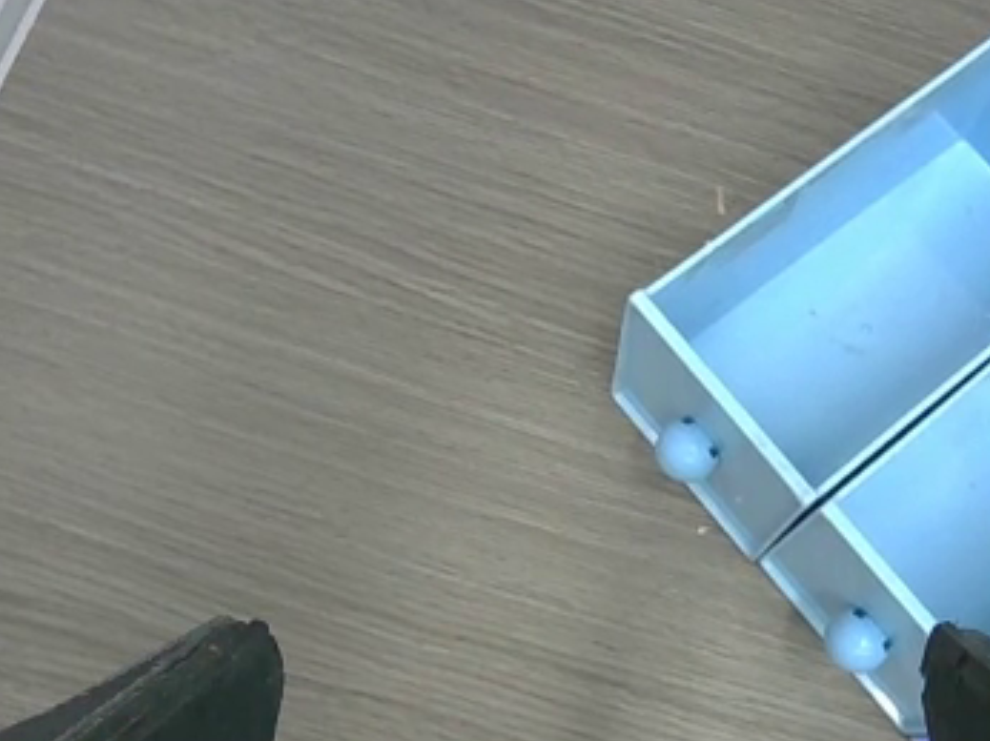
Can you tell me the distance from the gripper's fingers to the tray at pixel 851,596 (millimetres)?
181 mm
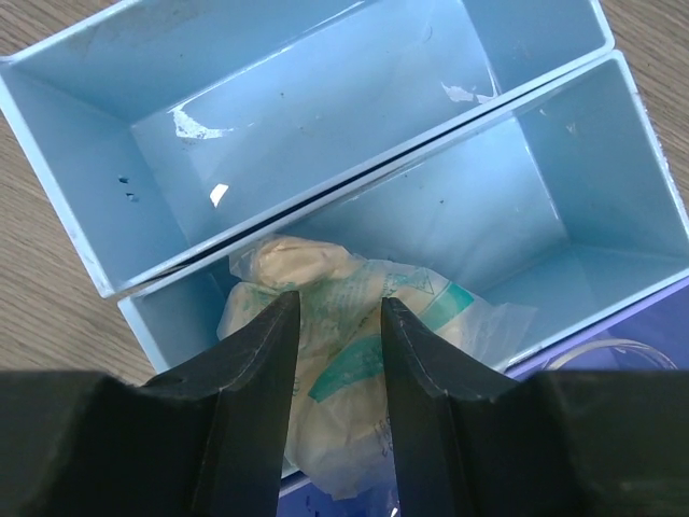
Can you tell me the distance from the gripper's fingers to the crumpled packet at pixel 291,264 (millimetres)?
23 mm
